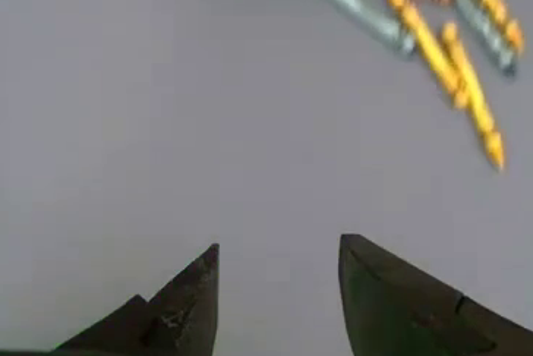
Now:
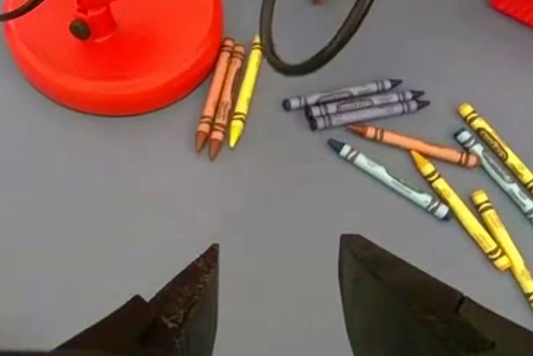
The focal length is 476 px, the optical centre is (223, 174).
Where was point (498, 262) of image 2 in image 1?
[458, 99]
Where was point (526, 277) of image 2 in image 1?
[484, 113]
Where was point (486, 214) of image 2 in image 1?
[454, 51]
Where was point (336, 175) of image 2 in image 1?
[299, 2]
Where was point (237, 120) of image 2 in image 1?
out of view
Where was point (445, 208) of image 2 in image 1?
[412, 42]
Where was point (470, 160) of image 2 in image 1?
out of view
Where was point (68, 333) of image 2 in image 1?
[2, 152]
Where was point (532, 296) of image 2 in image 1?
[487, 136]
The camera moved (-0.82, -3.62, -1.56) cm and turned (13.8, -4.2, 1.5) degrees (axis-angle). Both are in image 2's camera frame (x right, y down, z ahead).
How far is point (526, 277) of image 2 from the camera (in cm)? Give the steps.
In image 1: (484, 113)
Lens distortion: small
Corrected for the turn = (484, 113) rotated by (-13.8, 4.2, -1.5) degrees = (530, 221)
Shift in y = 221 - 277 = -56 px
Pixels from centre = 221 - 174 = 47 px
Depth = (focal length * move down - pixels from centre * move ahead) / shift = (476 * (-3.62) - 47 * (-1.56)) / (-56) = (-1723.12 - (-73.32)) / (-56) = -1649.8 / (-56) = 29.5 cm
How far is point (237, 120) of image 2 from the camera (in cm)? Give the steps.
In image 1: out of view, so can't triangulate
Depth ≈ 31.0 cm
